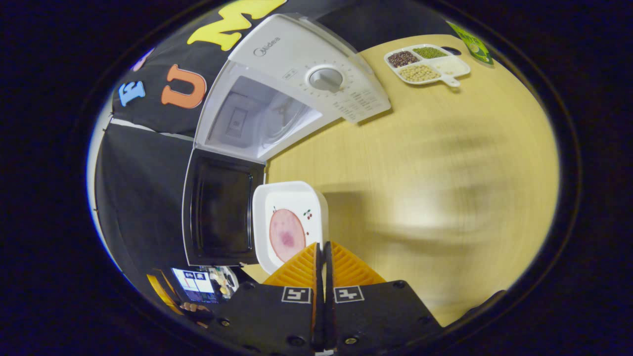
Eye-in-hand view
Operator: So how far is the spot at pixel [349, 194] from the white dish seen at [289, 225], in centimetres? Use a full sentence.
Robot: The distance from the spot at pixel [349, 194] to the white dish seen at [289, 225] is 11 centimetres.
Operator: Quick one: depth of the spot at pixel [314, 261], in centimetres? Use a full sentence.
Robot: Measured from the camera, the spot at pixel [314, 261] is 11 centimetres away.
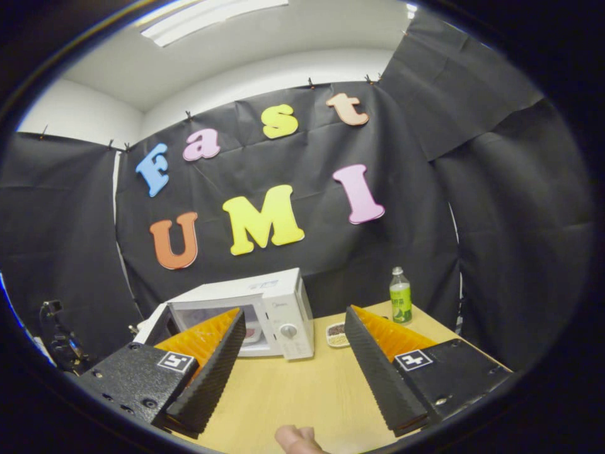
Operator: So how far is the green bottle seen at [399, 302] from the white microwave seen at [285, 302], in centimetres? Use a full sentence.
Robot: The distance from the green bottle seen at [399, 302] to the white microwave seen at [285, 302] is 32 centimetres.
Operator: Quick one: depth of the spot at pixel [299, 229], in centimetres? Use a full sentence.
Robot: Measured from the camera, the spot at pixel [299, 229] is 84 centimetres away.
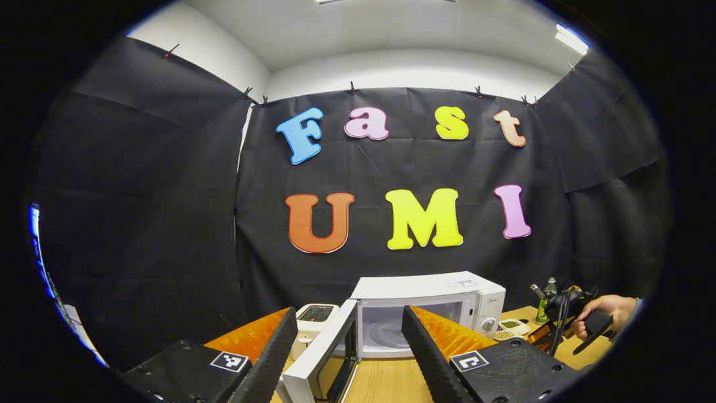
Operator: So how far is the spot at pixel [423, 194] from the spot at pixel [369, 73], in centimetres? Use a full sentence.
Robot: The distance from the spot at pixel [423, 194] to the spot at pixel [369, 73] is 128 centimetres.
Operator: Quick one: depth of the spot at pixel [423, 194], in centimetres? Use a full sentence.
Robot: Measured from the camera, the spot at pixel [423, 194] is 89 centimetres away.
